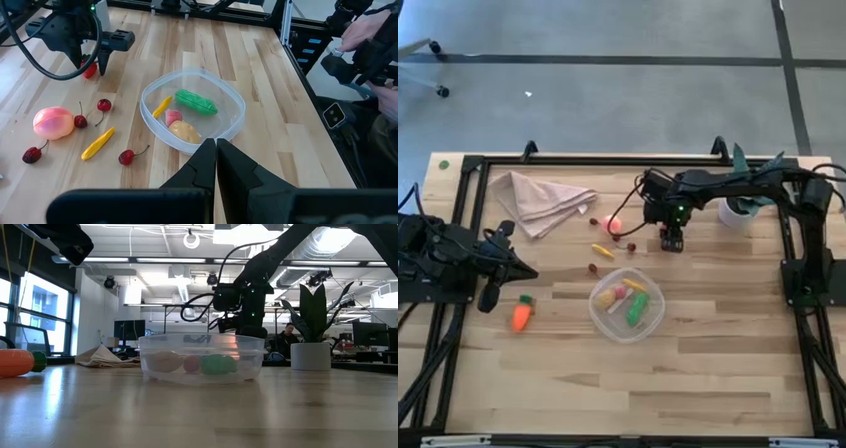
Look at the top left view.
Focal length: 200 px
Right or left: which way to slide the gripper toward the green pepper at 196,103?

The green pepper at 196,103? left.

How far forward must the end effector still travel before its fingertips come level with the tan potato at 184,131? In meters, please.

0.221 m in the pointing direction.

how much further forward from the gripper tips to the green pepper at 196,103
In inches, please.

Something like 11.0 in.

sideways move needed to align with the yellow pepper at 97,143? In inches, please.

7.0 in to the left, more or less.

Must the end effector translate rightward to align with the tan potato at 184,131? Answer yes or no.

No.

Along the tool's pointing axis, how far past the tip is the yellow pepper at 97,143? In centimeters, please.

Something like 19.3 cm.

